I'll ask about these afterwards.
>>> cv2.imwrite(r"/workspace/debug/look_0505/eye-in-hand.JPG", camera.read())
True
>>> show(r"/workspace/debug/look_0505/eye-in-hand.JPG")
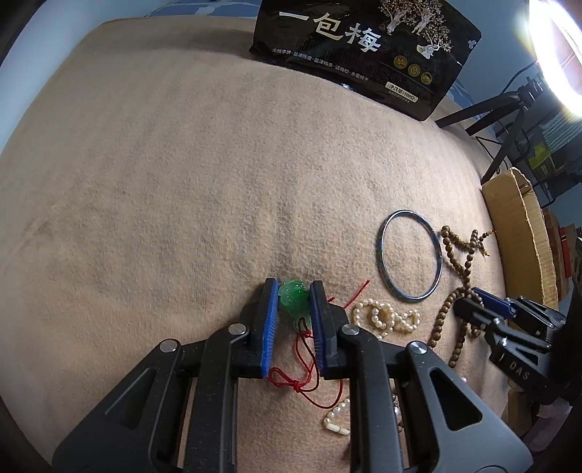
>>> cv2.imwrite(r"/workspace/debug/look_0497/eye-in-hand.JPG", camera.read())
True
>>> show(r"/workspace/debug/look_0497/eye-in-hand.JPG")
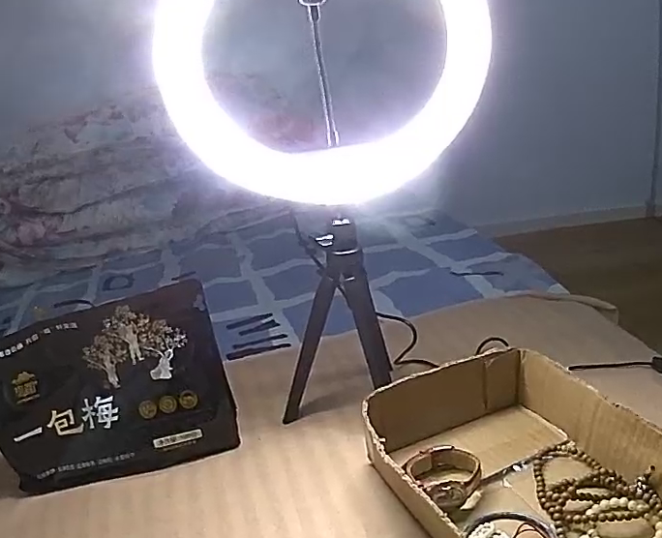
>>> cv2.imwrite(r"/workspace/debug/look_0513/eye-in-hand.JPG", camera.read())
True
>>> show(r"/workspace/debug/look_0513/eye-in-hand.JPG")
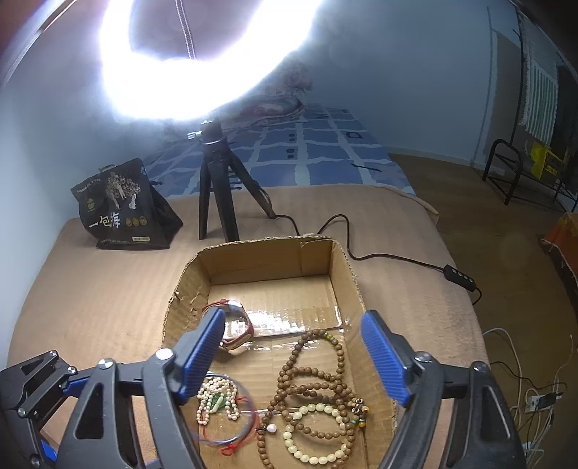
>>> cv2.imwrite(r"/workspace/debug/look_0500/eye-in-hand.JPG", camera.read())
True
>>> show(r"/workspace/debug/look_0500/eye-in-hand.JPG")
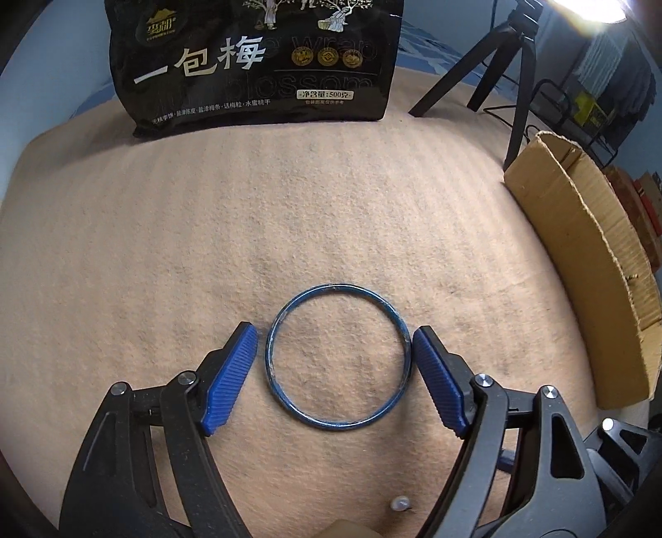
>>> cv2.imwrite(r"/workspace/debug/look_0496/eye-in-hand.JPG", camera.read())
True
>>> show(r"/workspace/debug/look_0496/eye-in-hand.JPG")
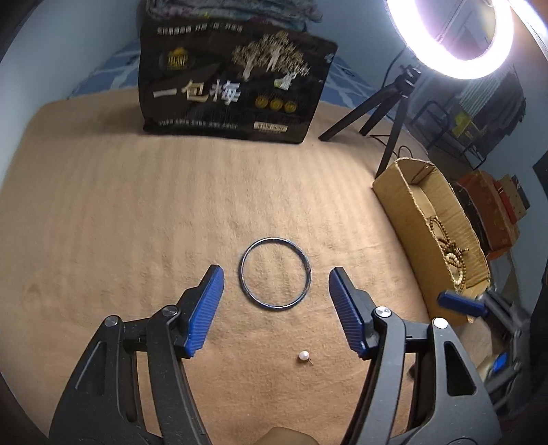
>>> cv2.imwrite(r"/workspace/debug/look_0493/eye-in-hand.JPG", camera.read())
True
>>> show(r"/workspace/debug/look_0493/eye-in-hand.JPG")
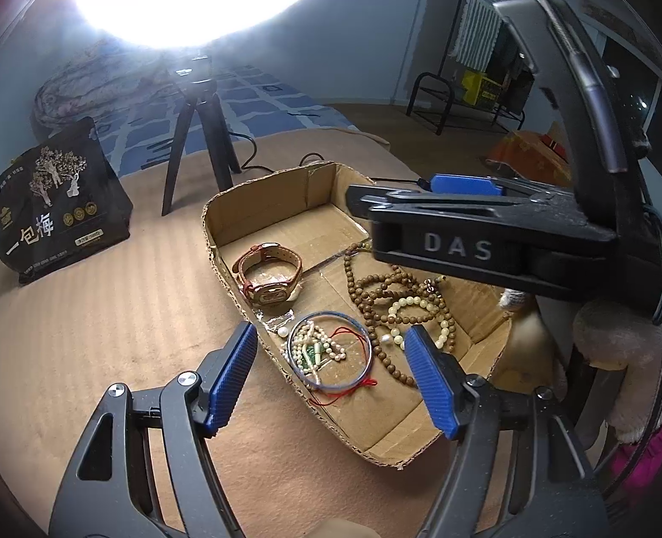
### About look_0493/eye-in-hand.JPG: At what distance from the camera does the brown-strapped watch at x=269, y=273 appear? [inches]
Approx. 9.8 inches.

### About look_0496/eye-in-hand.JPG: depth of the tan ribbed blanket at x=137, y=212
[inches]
Approx. 7.2 inches.

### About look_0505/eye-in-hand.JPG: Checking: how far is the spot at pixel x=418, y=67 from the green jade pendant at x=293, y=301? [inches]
Approx. 10.6 inches.

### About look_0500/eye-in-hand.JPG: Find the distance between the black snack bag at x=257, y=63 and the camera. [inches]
Approx. 5.8 inches.

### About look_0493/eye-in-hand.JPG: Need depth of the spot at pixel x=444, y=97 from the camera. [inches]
Approx. 54.1 inches.

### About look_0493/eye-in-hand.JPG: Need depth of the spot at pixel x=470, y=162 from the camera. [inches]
Approx. 51.2 inches.

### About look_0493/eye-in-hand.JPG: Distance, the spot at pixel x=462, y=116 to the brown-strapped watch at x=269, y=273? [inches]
Approx. 100.9 inches.

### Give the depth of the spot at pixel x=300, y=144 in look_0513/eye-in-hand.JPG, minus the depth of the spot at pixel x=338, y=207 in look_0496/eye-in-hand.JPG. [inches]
16.0 inches.

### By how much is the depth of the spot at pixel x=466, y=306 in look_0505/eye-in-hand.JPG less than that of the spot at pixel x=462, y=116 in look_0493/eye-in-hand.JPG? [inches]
70.4 inches.

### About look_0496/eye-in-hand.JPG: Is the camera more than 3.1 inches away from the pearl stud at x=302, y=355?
Yes.

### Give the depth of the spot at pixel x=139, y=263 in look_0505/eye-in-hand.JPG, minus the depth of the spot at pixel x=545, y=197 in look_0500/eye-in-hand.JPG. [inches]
-1.9 inches.

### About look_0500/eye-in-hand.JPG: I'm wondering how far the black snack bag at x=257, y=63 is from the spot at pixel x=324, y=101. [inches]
Approx. 2.6 inches.

